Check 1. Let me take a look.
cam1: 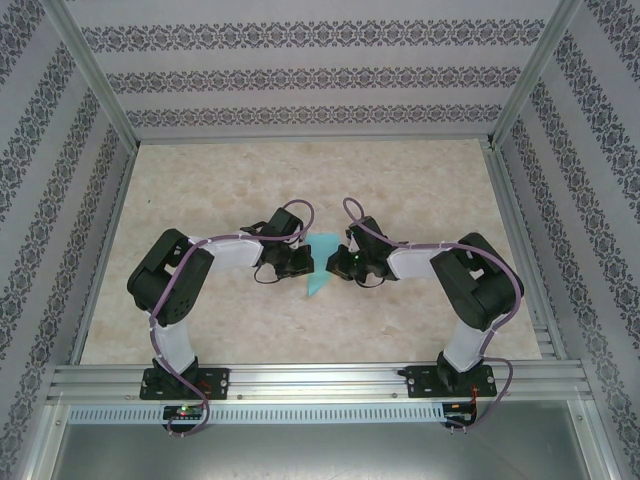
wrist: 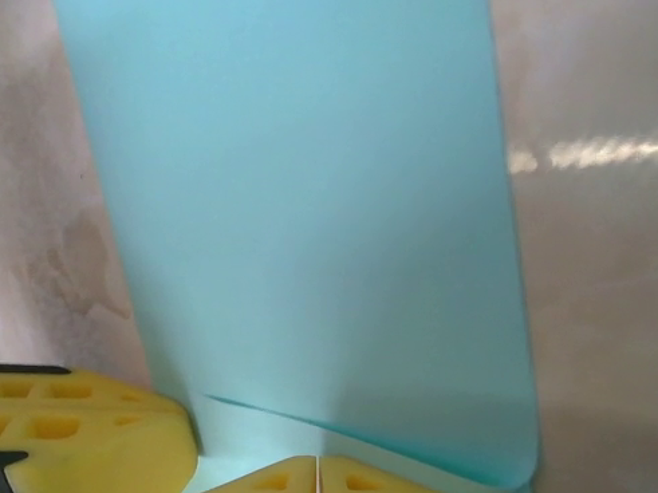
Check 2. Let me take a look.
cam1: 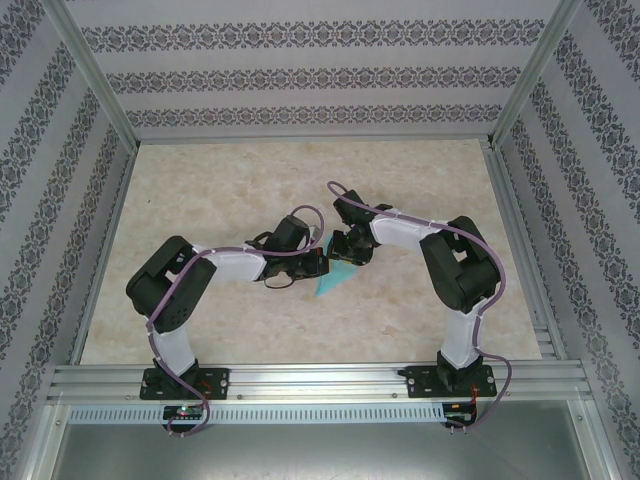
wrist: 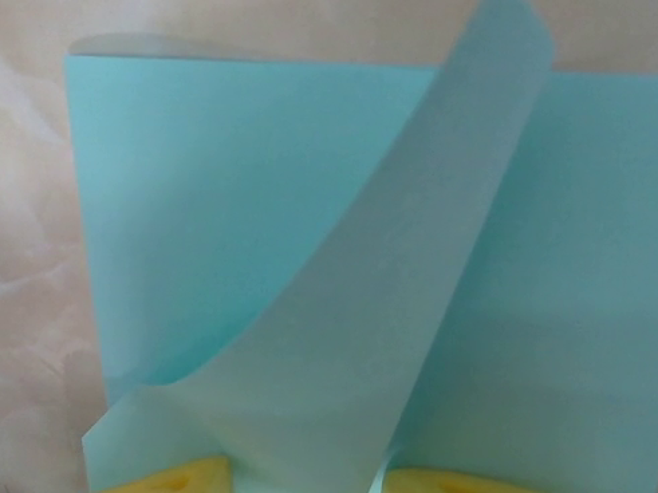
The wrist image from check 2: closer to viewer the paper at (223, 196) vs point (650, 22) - Point (650, 22).
